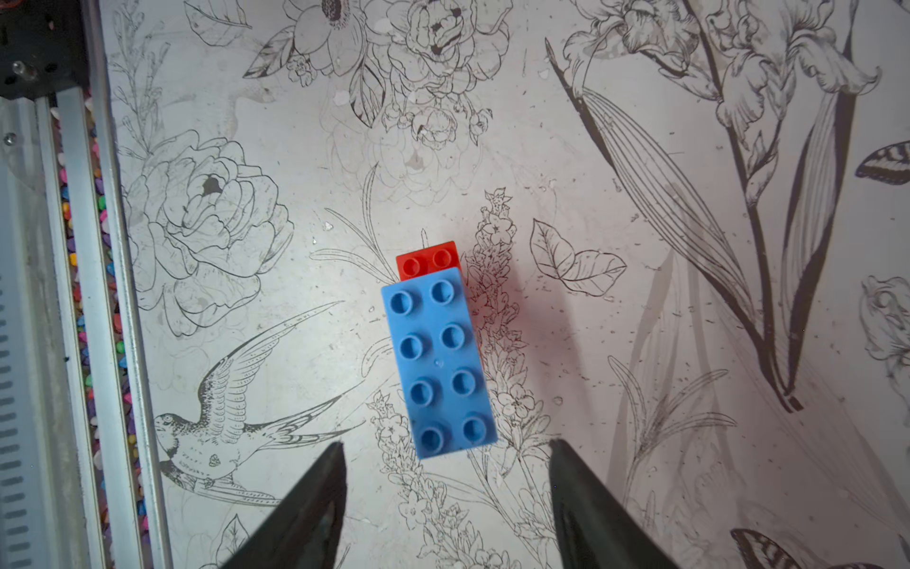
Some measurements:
### The top blue brick — how far ahead of the fingertips along the approach axis?
(a) 7.4cm (b) 33.4cm (c) 15.7cm (d) 3.5cm
(d)

### Determine the left-right offset of the top blue brick from the fingertips.
left 0.4cm

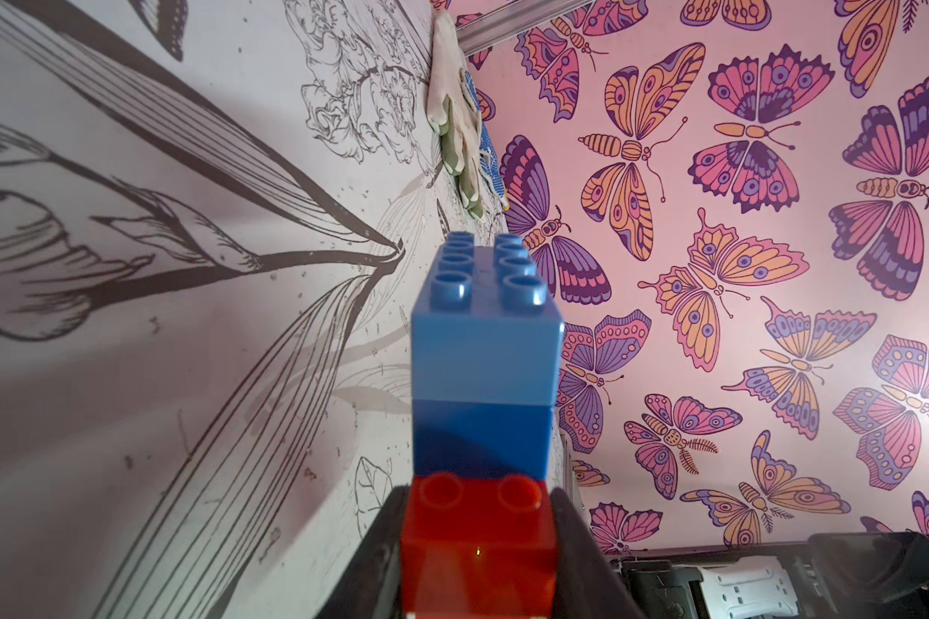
### Determine the left-right offset of the longer red studded plastic brick at (476, 536) from the fingertips.
left 0.1cm

